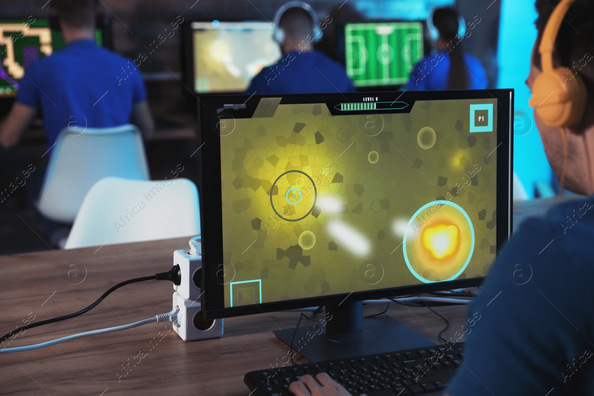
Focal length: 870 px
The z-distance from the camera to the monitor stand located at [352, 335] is 144 cm.
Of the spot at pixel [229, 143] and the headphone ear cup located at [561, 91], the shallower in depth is the headphone ear cup located at [561, 91].
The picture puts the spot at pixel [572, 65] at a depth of 111 cm.
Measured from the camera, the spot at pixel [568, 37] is 111 cm away.
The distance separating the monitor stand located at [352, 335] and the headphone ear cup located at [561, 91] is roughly 54 cm.
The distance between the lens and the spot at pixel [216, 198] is 131 cm.
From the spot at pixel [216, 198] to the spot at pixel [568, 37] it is 55 cm.
